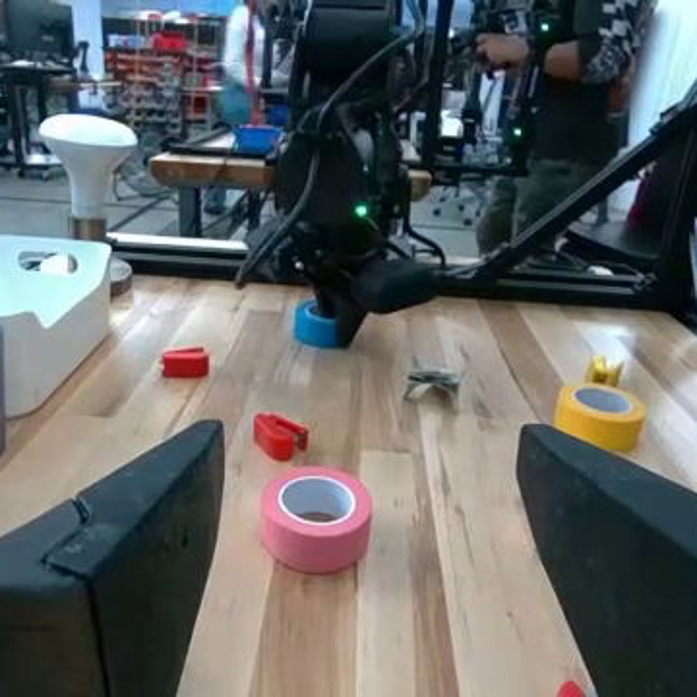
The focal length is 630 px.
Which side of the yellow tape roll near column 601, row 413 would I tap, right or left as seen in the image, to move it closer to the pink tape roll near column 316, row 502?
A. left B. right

B.

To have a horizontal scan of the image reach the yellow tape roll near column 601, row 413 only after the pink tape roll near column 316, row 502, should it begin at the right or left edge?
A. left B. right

A.

